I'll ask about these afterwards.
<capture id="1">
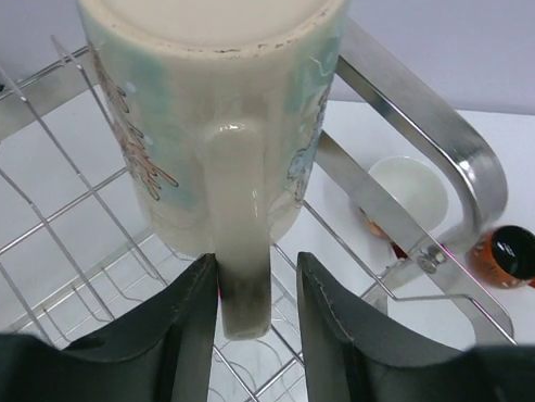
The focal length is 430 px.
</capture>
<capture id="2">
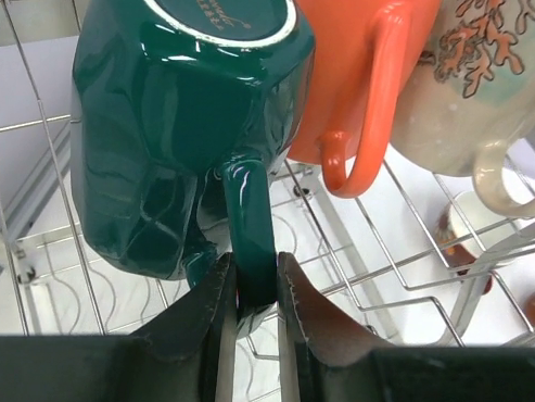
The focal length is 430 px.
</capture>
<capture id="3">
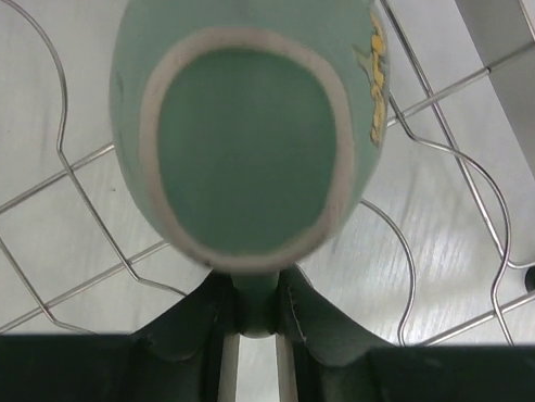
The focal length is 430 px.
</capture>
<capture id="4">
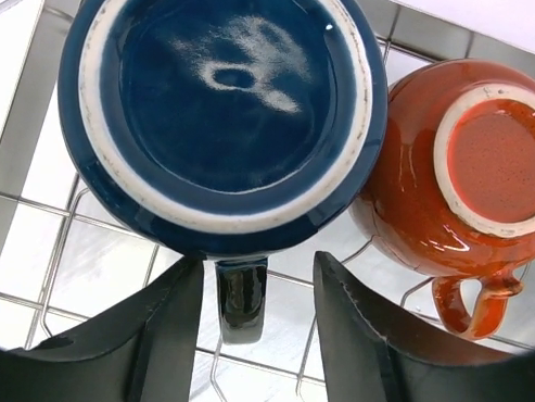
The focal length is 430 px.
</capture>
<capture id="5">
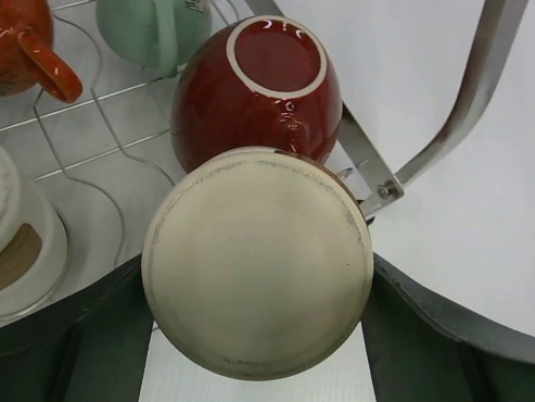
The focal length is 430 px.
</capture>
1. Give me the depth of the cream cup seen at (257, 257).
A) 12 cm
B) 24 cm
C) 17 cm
A
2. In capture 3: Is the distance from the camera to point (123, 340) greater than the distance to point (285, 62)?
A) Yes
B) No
B
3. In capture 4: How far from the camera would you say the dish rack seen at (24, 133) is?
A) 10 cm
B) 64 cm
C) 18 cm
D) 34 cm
C
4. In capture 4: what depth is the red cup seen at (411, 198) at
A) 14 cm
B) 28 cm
A
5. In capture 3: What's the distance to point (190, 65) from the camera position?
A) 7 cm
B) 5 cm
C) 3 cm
A
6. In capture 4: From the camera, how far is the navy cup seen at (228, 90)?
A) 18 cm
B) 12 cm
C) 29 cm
B
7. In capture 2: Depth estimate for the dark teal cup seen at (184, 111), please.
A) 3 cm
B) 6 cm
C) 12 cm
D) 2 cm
C
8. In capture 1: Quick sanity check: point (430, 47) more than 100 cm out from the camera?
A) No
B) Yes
A
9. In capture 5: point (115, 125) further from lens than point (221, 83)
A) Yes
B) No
A
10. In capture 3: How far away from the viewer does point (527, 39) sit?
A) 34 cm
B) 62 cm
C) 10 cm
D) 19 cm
D
